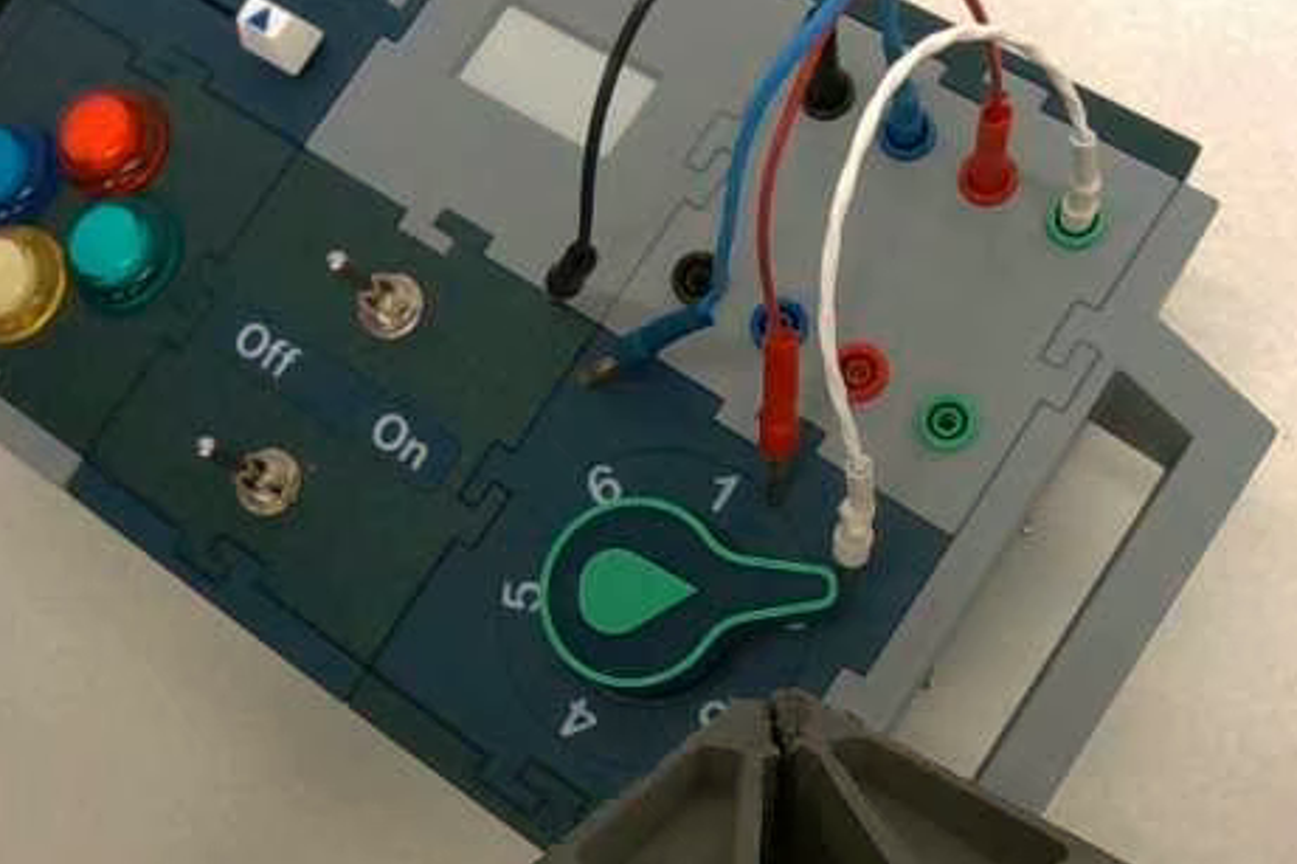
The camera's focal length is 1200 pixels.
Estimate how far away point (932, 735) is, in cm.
30.6
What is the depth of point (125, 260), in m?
0.310
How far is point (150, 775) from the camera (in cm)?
38.2
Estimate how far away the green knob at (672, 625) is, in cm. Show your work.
Real size ≈ 3.6 cm
Endpoints: (647, 689), (711, 533)
Apparent size = √((711 - 647)² + (689 - 533)²) = 169 px
Depth = focal length · real size / apparent size = 1200 · 3.6 / 169 = 25.6 cm
